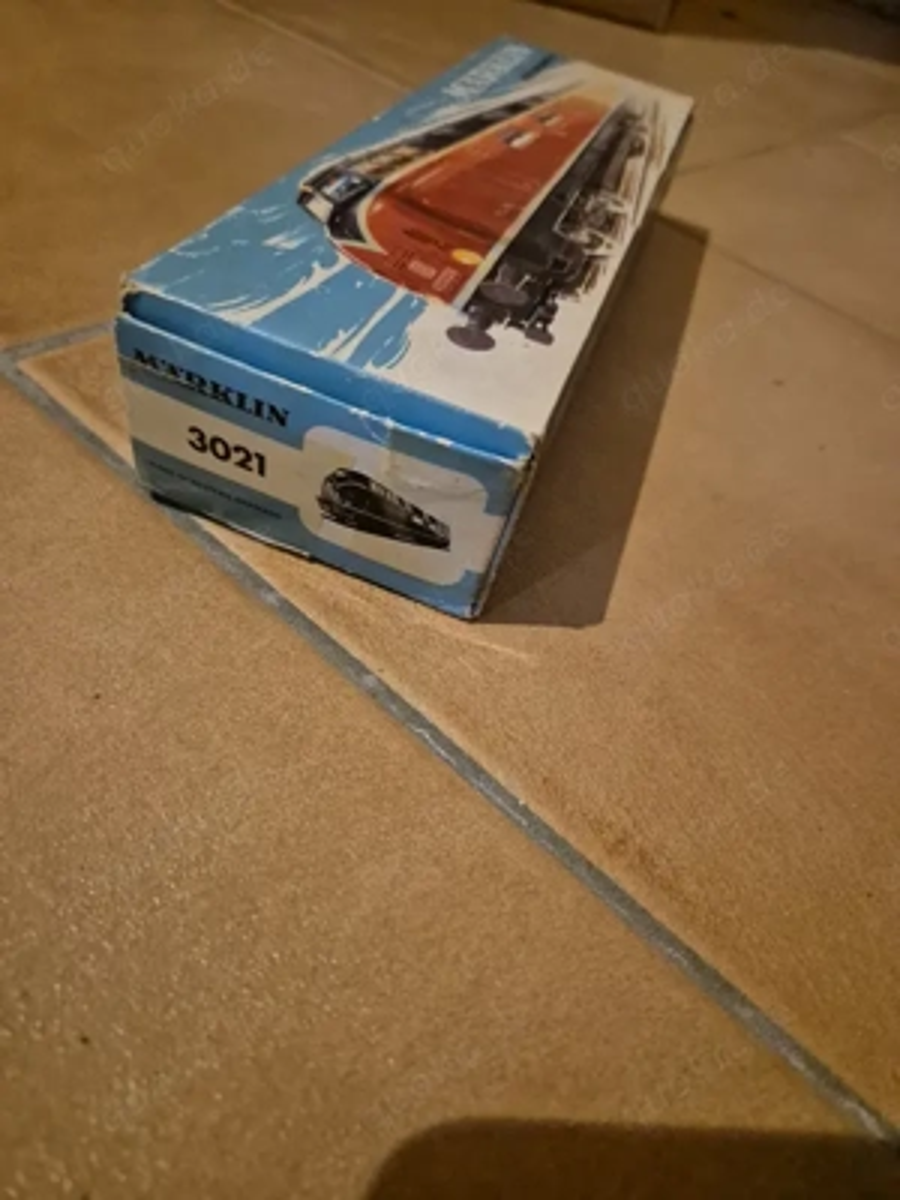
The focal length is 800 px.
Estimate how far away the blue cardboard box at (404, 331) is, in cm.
23.5
